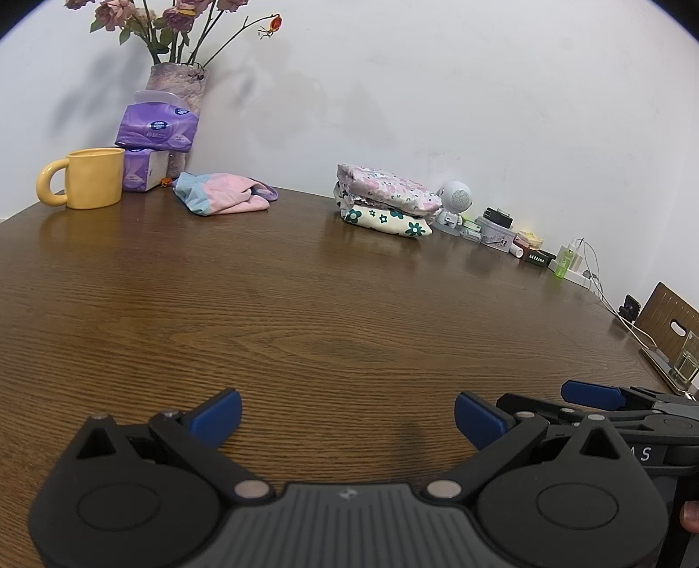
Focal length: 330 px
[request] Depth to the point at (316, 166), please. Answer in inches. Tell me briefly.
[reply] Looks like 28.4 in.
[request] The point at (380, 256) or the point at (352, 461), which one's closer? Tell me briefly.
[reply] The point at (352, 461) is closer to the camera.
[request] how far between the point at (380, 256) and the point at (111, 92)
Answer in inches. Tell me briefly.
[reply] Approximately 29.3 in.
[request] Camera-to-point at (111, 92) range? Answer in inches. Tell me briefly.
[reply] The point at (111, 92) sits about 20.3 in away.
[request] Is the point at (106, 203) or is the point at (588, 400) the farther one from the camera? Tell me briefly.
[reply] The point at (106, 203) is deeper.
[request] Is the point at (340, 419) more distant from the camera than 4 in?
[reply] yes
